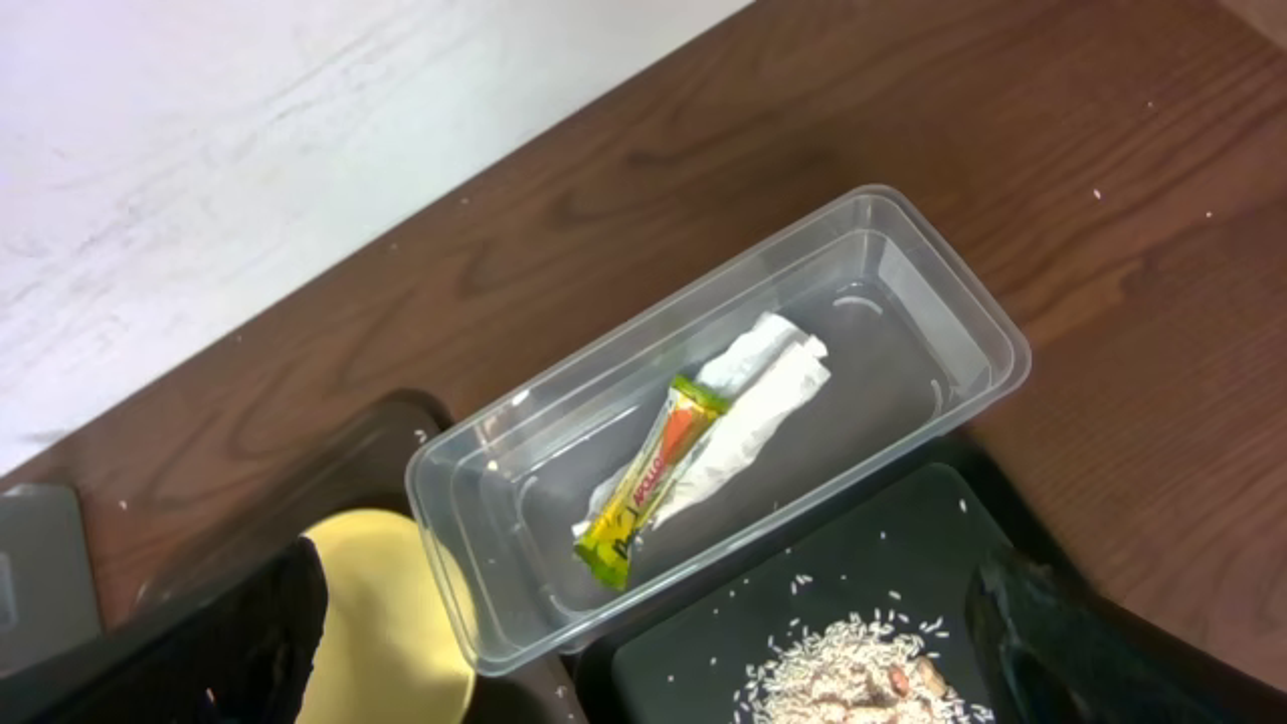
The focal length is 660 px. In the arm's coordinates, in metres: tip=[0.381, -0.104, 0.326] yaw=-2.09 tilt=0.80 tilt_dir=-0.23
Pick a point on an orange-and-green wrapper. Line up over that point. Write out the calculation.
Orange-and-green wrapper: pixel (694, 409)
Going straight down, the gripper lands at: (789, 586)
Offset right in the picture ≈ -0.052 m
Offset up in the picture ≈ 0.109 m
Picture right, in the arm's axes = (cos(yaw), sin(yaw)) = (cos(-2.09), sin(-2.09)) = (-0.496, -0.868)
Picture up, in the arm's axes = (-sin(yaw), cos(yaw)) = (0.868, -0.496)
Move = offset right × picture right + offset up × picture up = -0.052 × (-0.496, -0.868) + 0.109 × (0.868, -0.496) = (0.120, -0.009) m
Target = tip + move = (0.381, -0.104) + (0.120, -0.009) = (0.501, -0.113) m
Distance to move = √(0.120² + (-0.009)²) = 0.120 m
Already lined up (within 0.02 m)? 0.120 ≥ 0.02, so no
